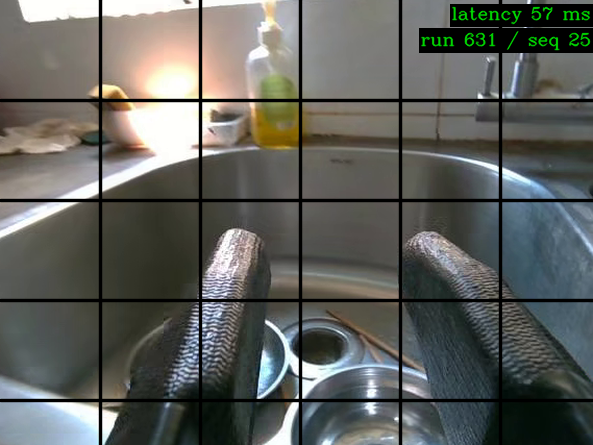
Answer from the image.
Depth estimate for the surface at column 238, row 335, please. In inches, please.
about 2.5 inches
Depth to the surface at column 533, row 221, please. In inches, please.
about 15.1 inches
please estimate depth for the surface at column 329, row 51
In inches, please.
about 22.0 inches
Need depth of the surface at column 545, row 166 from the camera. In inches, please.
about 17.3 inches
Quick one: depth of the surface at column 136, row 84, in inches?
about 27.0 inches
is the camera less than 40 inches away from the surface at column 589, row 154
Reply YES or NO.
YES
